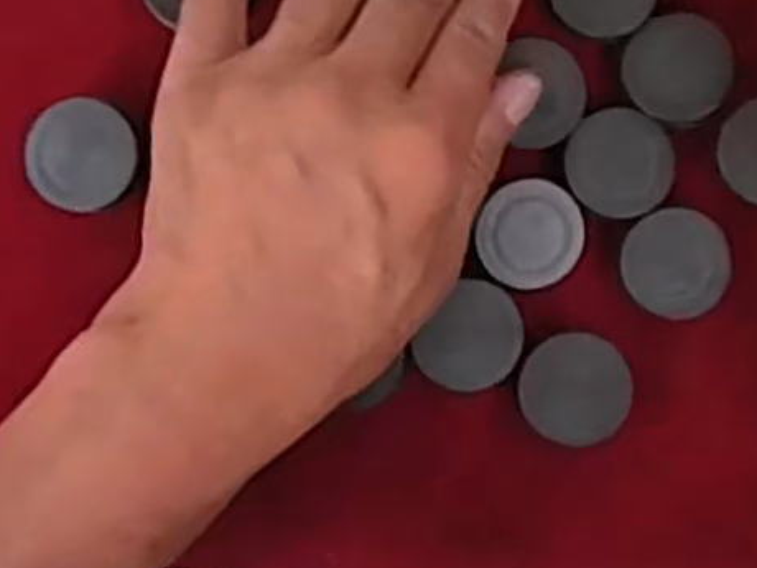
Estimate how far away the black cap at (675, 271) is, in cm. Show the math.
Edge pixels: (675, 206), (675, 323)
True size ≈ 3.4 cm
Size in pixels = 323 - 206 = 117 px
Focal length ≈ 1180 px
Depth = focal length × true size / size in pixels = 1180 × 3.4 / 117 = 34.3 cm
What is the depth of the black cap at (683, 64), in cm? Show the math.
Edge pixels: (677, 12), (677, 129)
True size ≈ 3.4 cm
Size in pixels = 129 - 12 = 117 px
Depth = focal length × true size / size in pixels = 1180 × 3.4 / 117 = 34.3 cm
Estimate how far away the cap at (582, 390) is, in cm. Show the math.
Edge pixels: (575, 331), (575, 449)
True size ≈ 3.4 cm
Size in pixels = 449 - 331 = 118 px
Depth = focal length × true size / size in pixels = 1180 × 3.4 / 118 = 34.0 cm
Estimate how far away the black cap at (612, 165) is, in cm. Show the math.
Edge pixels: (619, 107), (619, 222)
True size ≈ 3.3 cm
Size in pixels = 222 - 107 = 115 px
Depth = focal length × true size / size in pixels = 1180 × 3.3 / 115 = 33.9 cm
